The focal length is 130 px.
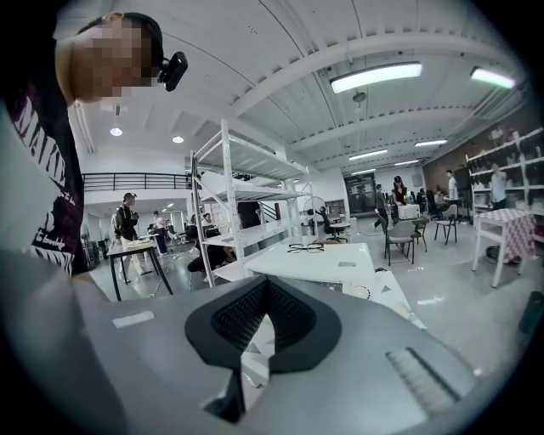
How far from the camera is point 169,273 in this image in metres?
2.205

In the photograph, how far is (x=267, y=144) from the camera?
8.217 feet

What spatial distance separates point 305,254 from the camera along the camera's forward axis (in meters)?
0.454

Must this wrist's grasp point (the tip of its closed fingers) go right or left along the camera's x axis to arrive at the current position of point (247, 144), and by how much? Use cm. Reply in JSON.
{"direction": "left", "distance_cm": 20.0}

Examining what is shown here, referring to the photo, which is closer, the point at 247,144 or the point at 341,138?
the point at 247,144

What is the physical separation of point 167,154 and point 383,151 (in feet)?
28.977

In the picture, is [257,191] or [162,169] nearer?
[257,191]

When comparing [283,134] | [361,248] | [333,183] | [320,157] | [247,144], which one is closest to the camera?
[361,248]

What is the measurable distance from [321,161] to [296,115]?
293.1 centimetres

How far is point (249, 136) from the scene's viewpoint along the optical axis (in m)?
2.139

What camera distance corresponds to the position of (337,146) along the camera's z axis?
3.389 m

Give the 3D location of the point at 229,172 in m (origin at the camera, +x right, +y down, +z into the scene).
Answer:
(-0.295, -0.300, 0.881)

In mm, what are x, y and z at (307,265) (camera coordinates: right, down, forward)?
(112, 160, 370)

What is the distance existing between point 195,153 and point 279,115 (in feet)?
5.456

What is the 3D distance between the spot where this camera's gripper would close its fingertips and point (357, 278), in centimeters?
27.9

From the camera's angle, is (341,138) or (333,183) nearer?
(341,138)

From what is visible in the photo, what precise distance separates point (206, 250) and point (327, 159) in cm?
489.7

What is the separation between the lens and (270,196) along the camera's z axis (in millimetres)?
1805

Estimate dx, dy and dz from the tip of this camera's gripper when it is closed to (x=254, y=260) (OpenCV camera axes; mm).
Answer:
(-56, 129, 372)

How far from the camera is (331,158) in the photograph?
4.319m

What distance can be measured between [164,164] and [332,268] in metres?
7.612

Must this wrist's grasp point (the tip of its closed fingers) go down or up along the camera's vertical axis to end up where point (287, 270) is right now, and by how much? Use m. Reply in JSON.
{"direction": "down", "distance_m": 0.118}

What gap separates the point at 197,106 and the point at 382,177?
19.003ft

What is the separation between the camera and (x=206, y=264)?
1181 mm

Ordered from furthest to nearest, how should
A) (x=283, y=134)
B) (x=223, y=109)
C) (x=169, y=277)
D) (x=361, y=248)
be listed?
(x=283, y=134)
(x=169, y=277)
(x=223, y=109)
(x=361, y=248)

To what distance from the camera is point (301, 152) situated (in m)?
3.674

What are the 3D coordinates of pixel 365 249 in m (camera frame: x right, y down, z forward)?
(0.327, 0.125, 0.378)
